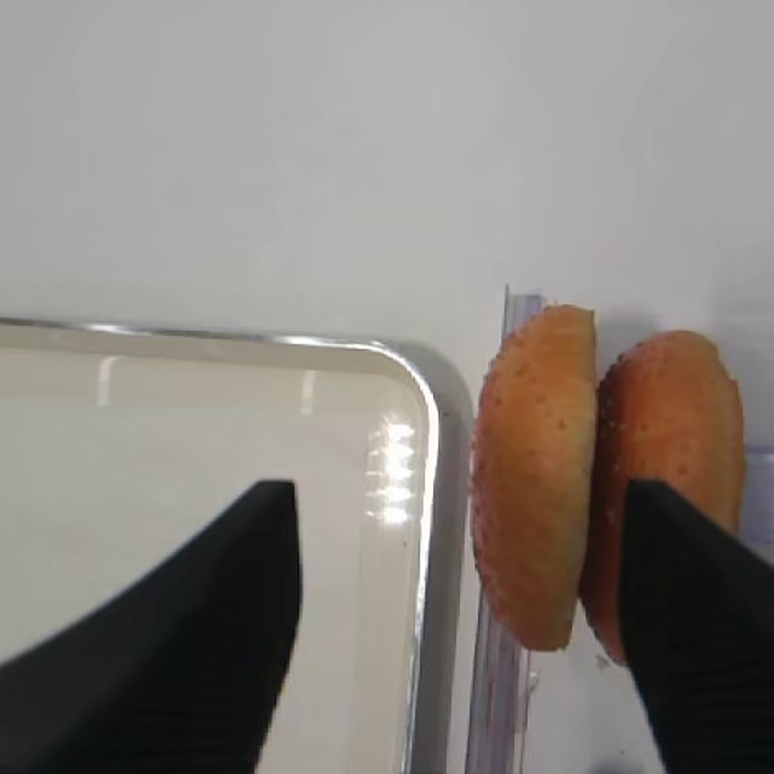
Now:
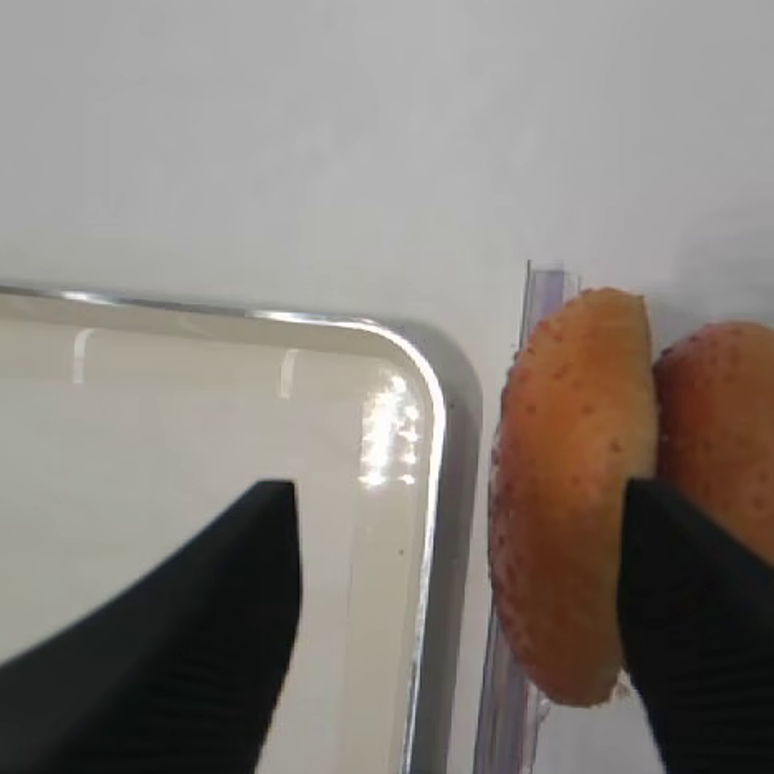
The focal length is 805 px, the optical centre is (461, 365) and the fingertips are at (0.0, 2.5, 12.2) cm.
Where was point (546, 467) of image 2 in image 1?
[509, 445]
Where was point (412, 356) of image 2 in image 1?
[412, 373]
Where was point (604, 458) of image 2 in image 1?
[553, 434]
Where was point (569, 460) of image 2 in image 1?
[526, 438]
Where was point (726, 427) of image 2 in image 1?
[658, 412]
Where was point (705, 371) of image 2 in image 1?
[644, 368]
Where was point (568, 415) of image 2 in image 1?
[526, 404]
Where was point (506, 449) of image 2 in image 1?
[480, 435]
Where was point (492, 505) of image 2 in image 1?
[470, 484]
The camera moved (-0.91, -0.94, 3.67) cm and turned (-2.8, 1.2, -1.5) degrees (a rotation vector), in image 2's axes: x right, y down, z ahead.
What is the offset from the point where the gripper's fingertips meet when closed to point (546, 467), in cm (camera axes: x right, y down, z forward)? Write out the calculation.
Same point in image 1: (509, 445)
Lens distortion: small
Corrected for the turn = (509, 445) rotated by (2.8, -1.2, 1.5) degrees = (490, 406)
Parallax in y = 406 − 467 = -61 px
Pixels from centre = 406 − 365 = 41 px
Depth = (focal length × move down − pixels from centre × move ahead) ÷ parallax = (805 × (-0.94) − 41 × 3.67) ÷ (-61) = (-756.7 − 150.47) ÷ (-61) = -907.17 ÷ (-61) = 14.9 cm
Right of the camera = (x − centre x) × depth ÷ focal length = (546 − 461) × 14.9 ÷ 805 = 1.6 cm
Down from the camera = (y − centre y) × depth ÷ focal length = (467 − 365) × 14.9 ÷ 805 = 1.9 cm
Offset = (right, down, depth) − fingertips = (1.6, 1.9, 14.9) − (0.0, 2.5, 12.2) = (1.6, -0.6, 2.7) cm
Between the fingers? no
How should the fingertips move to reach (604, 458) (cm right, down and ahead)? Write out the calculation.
Same point in image 1: (553, 434)
Lens distortion: small
Corrected for the turn = (553, 434) rotated by (2.8, -1.2, 1.5) degrees = (534, 397)
Parallax in x = 534 − 604 = -70 px
Pixels from centre = 534 − 461 = 73 px
Depth = (focal length × move right − pixels from centre × move ahead) ÷ parallax = (805 × (-0.91) − 73 × 3.67) ÷ (-70) = (-732.55 − 267.91) ÷ (-70) = -1000.46 ÷ (-70) = 14.3 cm
Right of the camera = (x − centre x) × depth ÷ focal length = (604 − 461) × 14.3 ÷ 805 = 2.5 cm
Down from the camera = (y − centre y) × depth ÷ focal length = (458 − 365) × 14.3 ÷ 805 = 1.7 cm
Offset = (right, down, depth) − fingertips = (2.5, 1.7, 14.3) − (0.0, 2.5, 12.2) = (2.5, -0.8, 2.1) cm
Between the fingers? no
